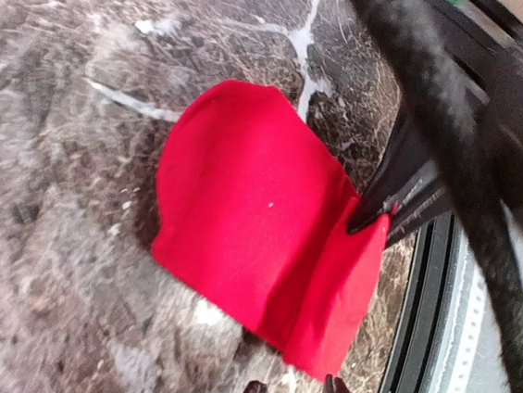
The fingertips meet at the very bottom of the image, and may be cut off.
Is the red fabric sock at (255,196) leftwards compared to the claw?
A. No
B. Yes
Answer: B.
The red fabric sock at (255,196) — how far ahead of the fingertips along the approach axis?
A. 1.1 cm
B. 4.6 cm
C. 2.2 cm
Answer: B.
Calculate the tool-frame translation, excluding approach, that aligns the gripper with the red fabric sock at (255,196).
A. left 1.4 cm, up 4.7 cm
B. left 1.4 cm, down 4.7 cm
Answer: A.
